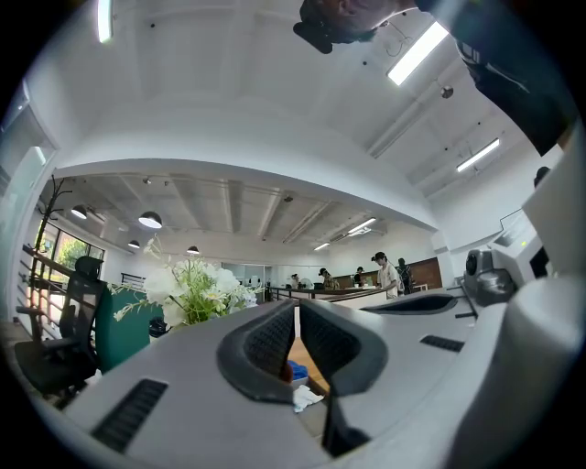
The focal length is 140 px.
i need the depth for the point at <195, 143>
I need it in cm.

111.1 centimeters, roughly.

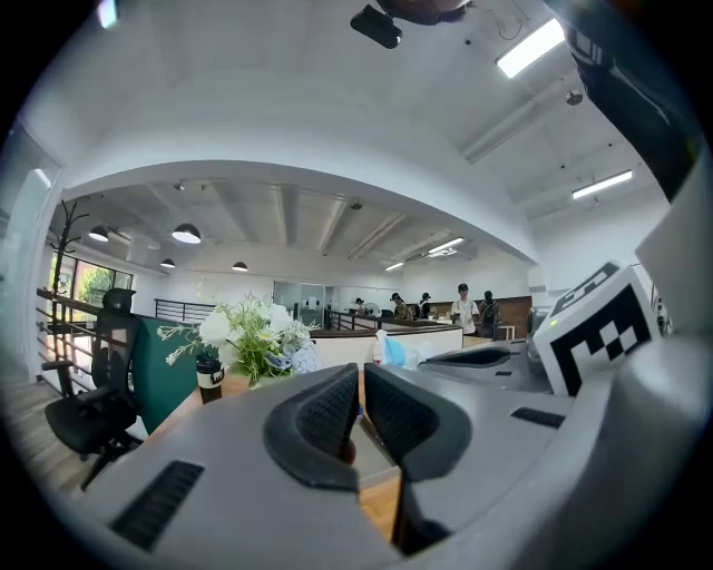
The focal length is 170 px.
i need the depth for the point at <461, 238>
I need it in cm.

389.6 centimeters, roughly.

